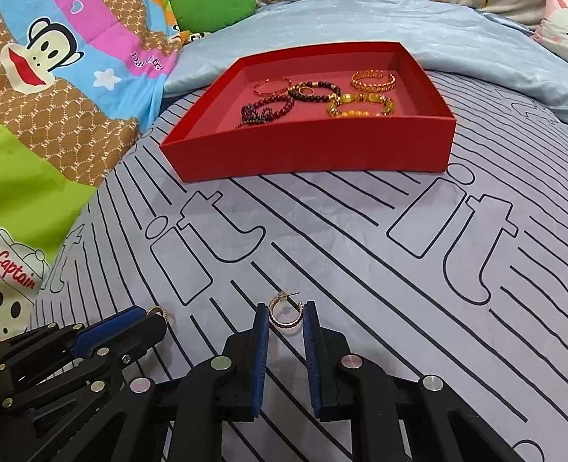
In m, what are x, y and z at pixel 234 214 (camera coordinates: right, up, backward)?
(-0.039, 0.013, -0.206)

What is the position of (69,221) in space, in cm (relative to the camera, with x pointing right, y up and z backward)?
(-31.8, 2.0, -29.9)

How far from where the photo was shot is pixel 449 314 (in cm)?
12.3

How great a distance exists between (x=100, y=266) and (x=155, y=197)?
0.299 feet

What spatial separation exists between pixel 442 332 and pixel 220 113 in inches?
12.70

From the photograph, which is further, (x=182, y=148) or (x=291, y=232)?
(x=182, y=148)

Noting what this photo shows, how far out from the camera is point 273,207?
199 mm

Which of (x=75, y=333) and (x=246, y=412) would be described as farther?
(x=75, y=333)

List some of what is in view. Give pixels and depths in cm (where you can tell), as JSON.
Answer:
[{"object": "red tray", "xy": [306, 154], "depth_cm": 19.6}, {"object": "green cushion", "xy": [213, 2]}, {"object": "cartoon monkey blanket", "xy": [29, 87]}, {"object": "light blue sheet", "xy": [477, 45]}]

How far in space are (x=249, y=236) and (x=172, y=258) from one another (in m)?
0.066

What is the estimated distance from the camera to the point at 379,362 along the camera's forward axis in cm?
12.0

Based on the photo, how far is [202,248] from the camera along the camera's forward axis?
0.638 ft

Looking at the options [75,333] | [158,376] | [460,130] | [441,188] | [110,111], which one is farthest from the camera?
[110,111]

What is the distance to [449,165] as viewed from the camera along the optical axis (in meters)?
0.184

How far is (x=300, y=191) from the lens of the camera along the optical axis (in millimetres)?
203

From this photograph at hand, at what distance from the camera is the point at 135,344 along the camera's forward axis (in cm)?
11.4

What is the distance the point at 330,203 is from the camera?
0.189m

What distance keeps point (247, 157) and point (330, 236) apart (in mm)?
95
